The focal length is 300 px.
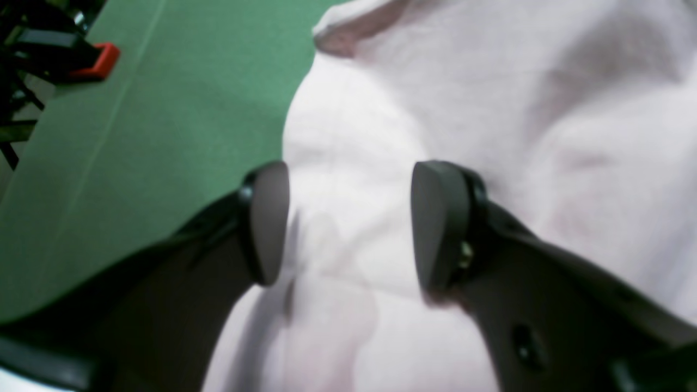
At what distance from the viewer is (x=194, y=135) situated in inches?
6.10

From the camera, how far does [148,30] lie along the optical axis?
220 millimetres

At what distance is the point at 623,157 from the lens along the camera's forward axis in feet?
0.284

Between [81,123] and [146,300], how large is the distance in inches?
8.73

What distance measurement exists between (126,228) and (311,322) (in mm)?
114

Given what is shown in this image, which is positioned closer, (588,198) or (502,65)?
(588,198)

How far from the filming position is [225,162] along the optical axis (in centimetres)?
14.0

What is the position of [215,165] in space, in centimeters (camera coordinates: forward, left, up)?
(14.1, 6.6, 1.6)

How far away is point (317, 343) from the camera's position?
0.097 meters

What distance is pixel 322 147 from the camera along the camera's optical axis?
125mm

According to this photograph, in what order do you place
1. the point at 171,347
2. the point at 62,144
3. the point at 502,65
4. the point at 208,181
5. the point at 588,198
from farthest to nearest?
the point at 62,144, the point at 208,181, the point at 502,65, the point at 588,198, the point at 171,347

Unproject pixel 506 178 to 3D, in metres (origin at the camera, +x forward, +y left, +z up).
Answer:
(0.097, -0.050, 0.007)

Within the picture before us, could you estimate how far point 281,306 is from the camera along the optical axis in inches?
4.14

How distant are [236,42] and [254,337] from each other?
0.160 m

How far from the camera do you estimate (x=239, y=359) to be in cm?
10.4

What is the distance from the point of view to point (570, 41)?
0.101 metres

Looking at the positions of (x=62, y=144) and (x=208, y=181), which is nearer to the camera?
(x=208, y=181)

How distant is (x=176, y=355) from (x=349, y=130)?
0.094 metres

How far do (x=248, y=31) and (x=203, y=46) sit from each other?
0.035 m

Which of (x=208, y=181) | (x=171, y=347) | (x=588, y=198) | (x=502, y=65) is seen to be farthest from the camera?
(x=208, y=181)

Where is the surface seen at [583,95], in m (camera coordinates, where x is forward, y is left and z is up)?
(0.098, -0.076, 0.035)

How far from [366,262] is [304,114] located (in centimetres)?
7.2
